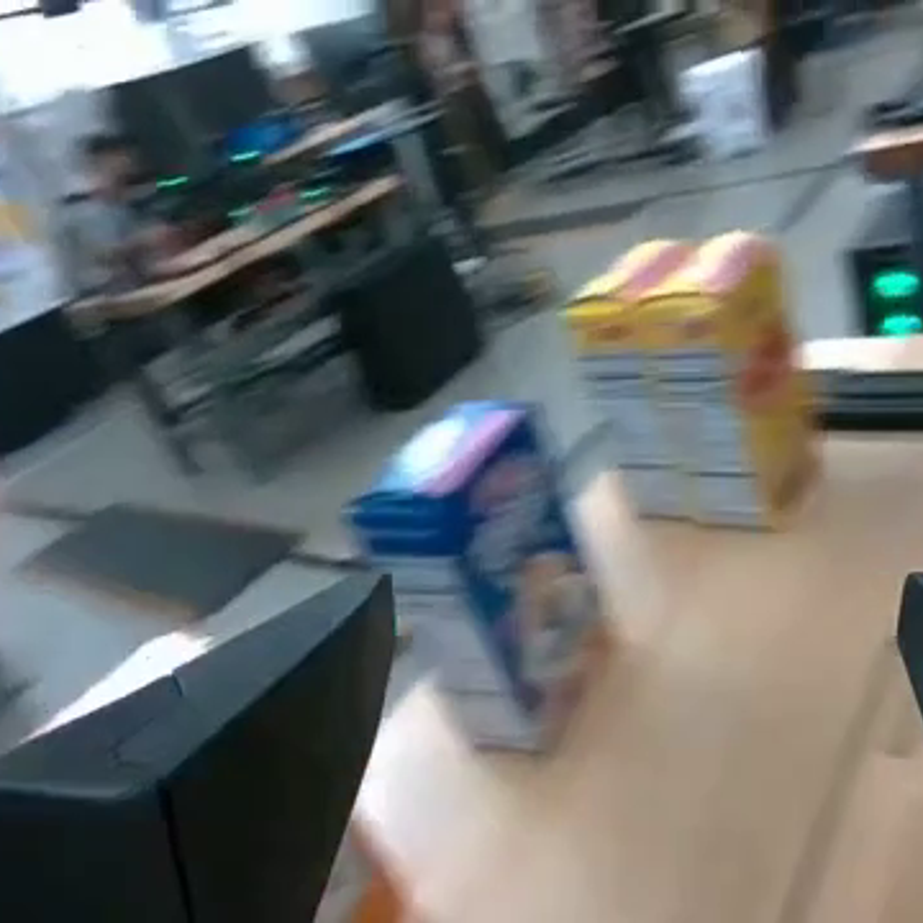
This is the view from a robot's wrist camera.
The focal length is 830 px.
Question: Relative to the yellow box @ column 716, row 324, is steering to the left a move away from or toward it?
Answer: away from

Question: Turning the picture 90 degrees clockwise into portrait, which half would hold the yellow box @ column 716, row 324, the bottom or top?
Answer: bottom

